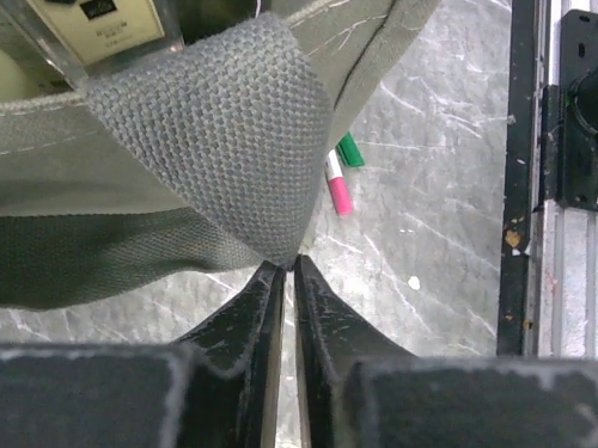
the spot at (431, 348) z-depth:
37.8 cm
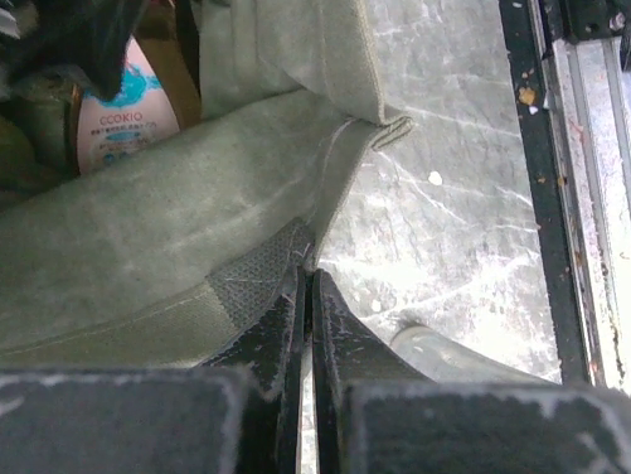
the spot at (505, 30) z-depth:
38.8 cm
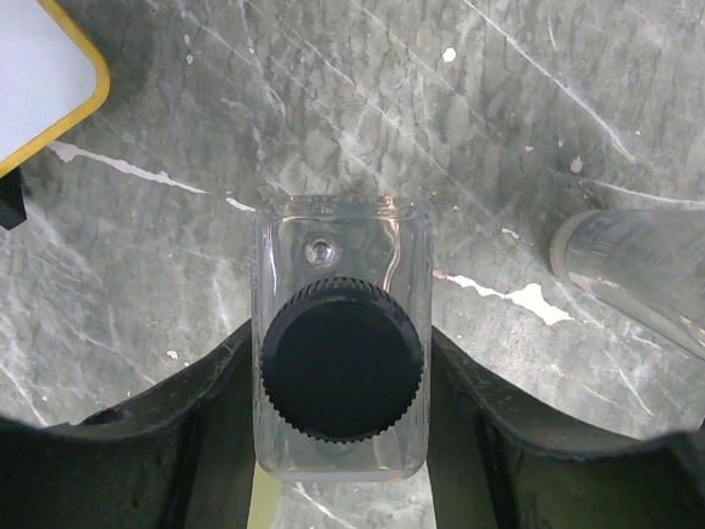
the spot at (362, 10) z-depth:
26.1 cm
